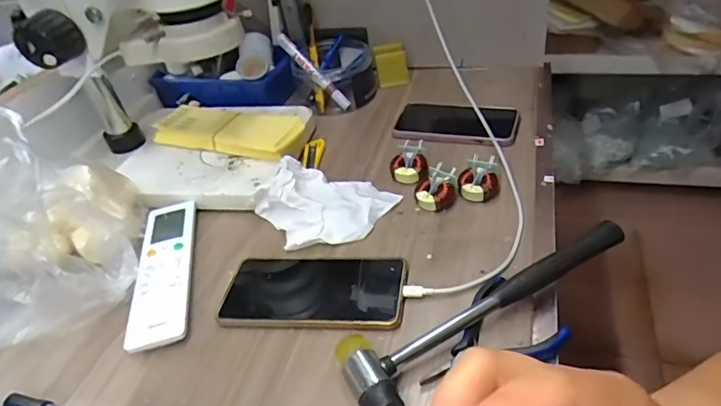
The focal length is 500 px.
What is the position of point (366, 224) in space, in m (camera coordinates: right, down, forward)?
(0.008, 0.022, 0.513)

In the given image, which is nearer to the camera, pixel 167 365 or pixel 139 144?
pixel 167 365

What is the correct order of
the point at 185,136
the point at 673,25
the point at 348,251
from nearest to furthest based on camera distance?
the point at 348,251 → the point at 185,136 → the point at 673,25

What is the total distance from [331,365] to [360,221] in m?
0.161

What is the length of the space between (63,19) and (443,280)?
46.4 centimetres

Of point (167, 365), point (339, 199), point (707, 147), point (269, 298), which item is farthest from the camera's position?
point (707, 147)

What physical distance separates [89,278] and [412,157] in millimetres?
334

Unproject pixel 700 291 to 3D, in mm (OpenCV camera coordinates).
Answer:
(1049, 274, 1431)

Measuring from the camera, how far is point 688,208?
141.3 cm

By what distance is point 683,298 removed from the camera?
4.742 ft

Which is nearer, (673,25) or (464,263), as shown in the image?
(464,263)

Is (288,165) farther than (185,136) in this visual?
No

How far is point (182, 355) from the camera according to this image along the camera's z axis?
17.34 inches

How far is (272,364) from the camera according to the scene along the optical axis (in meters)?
0.417

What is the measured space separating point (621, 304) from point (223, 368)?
1.422 meters

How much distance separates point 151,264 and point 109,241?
0.208 ft

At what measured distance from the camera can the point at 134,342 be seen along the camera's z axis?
1.424 ft

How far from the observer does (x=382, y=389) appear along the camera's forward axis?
351mm

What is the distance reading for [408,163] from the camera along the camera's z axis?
1.869ft

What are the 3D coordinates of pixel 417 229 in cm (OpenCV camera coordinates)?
(6.0, 2.8, 51.2)

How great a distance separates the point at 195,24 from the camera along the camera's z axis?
525mm

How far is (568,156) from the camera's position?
1.392 metres

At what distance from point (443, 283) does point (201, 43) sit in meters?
0.342
